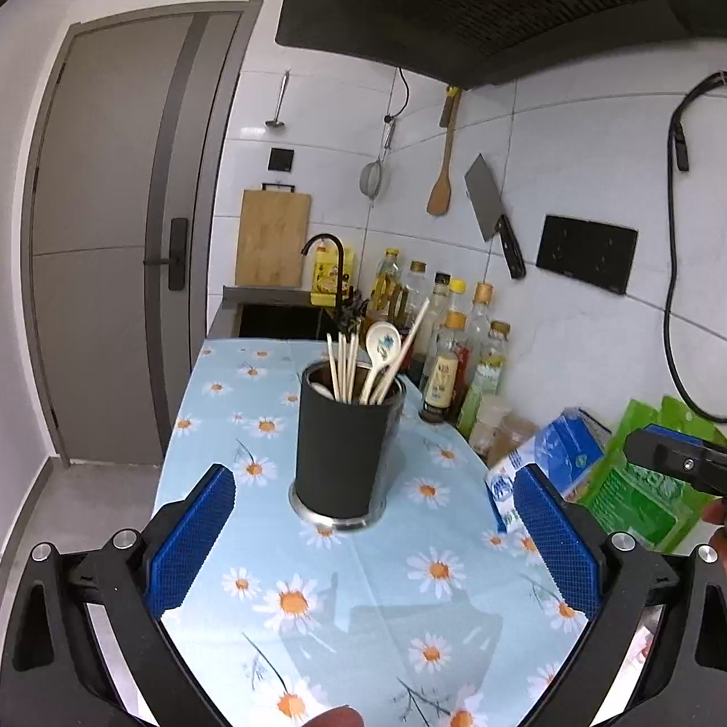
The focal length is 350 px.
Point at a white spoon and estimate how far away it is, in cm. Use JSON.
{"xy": [382, 339], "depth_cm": 39.3}
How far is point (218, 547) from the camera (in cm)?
29.9
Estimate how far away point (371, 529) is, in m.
0.37
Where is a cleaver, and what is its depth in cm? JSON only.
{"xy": [480, 181], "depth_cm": 59.6}
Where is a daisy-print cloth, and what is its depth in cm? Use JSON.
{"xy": [429, 619], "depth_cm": 26.5}
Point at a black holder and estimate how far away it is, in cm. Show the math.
Location: (342, 481)
Edges: (297, 439), (389, 455)
Apparent size = sqrt((389 - 297)**2 + (455 - 439)**2) = 93 px
Physical size ~ 9.4 cm
Distance from the camera = focal length * physical size / apparent size = 350 * 9.4 / 93 = 35.4 cm
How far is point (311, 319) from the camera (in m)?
1.27
